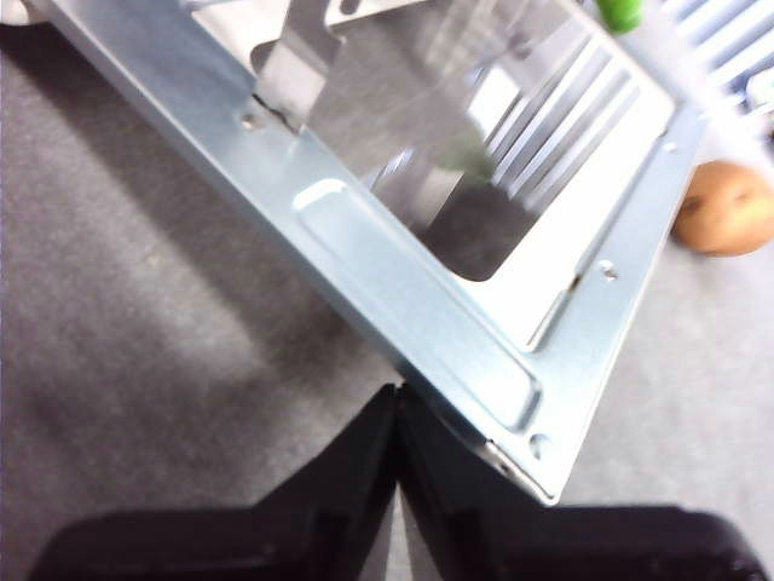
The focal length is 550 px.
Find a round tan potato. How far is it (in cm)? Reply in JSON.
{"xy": [727, 212], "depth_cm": 34.8}
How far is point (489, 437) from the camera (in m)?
0.112
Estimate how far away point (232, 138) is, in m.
0.118
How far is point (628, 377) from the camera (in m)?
0.275
